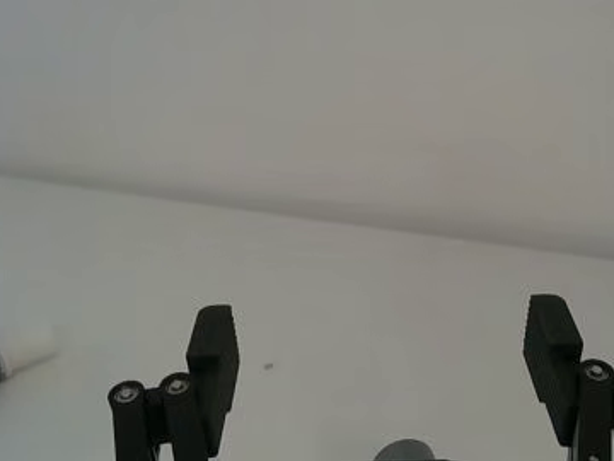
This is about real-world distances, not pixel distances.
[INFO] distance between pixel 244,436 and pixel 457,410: 10.2 centimetres
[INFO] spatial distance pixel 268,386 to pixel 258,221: 15.8 centimetres
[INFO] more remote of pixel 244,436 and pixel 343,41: pixel 343,41
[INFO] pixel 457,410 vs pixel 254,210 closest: pixel 457,410
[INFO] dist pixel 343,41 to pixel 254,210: 14.7 centimetres
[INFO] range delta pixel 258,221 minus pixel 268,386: 13.3 centimetres
